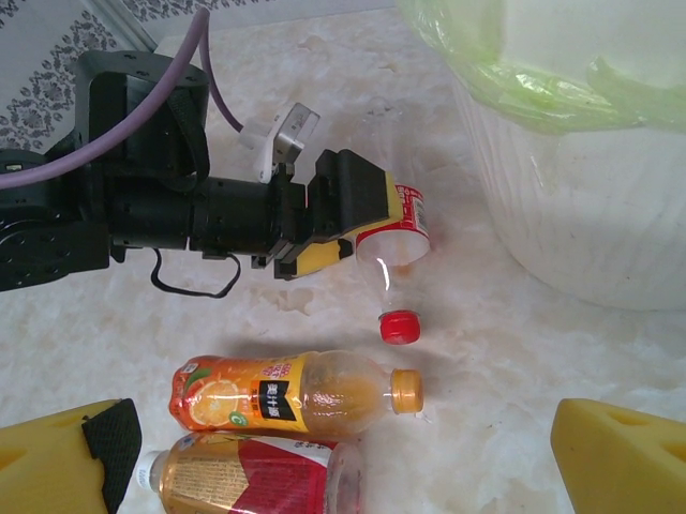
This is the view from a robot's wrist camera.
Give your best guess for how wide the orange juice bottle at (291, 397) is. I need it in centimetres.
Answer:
5.5 cm
